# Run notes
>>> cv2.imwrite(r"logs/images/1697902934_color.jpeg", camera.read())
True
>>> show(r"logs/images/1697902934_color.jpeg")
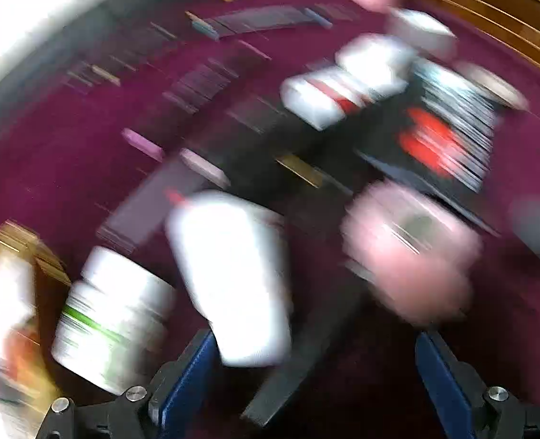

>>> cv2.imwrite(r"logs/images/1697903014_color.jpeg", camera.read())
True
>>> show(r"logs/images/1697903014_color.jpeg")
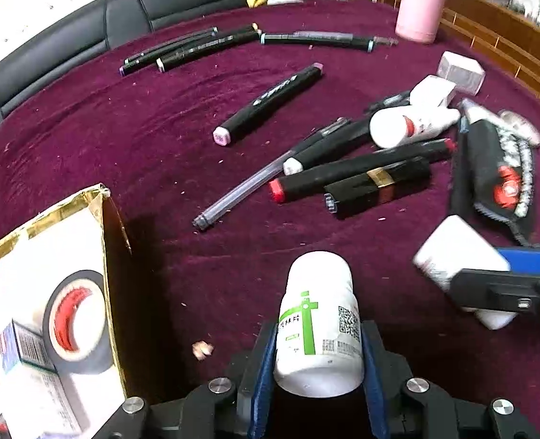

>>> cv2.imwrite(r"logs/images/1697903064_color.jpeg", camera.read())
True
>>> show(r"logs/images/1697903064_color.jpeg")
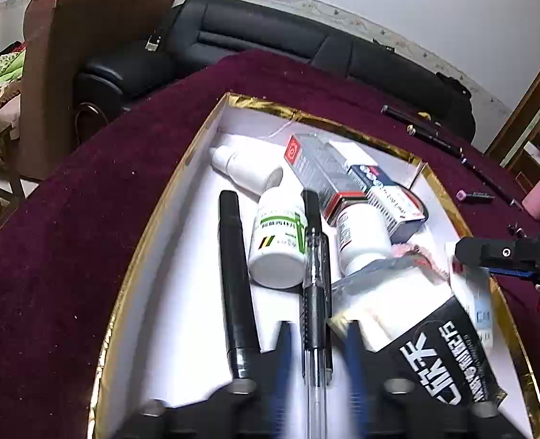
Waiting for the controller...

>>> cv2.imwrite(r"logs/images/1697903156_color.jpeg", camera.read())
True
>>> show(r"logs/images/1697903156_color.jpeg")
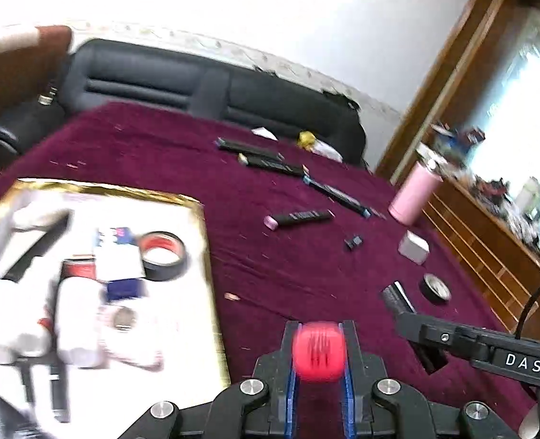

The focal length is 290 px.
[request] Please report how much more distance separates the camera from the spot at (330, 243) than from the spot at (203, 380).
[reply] 25.7 centimetres.
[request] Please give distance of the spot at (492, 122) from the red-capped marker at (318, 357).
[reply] 163.9 centimetres.
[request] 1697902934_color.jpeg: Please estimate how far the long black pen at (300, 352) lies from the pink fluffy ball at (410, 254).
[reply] 5.9 centimetres.
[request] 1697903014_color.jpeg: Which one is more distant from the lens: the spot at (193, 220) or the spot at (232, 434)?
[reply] The spot at (193, 220).
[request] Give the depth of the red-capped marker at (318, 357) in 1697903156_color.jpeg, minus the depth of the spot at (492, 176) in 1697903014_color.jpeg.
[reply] -5.6 centimetres.
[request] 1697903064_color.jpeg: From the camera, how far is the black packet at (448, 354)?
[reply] 9.8 centimetres.
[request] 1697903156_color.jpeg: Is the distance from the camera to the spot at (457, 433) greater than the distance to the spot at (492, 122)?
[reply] No.
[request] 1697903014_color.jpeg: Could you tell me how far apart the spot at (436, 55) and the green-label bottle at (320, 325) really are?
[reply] 42.4 centimetres.
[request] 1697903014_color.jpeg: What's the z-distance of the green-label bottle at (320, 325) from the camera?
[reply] 9.6 centimetres.
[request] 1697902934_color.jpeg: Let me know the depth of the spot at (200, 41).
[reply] 28.6 centimetres.
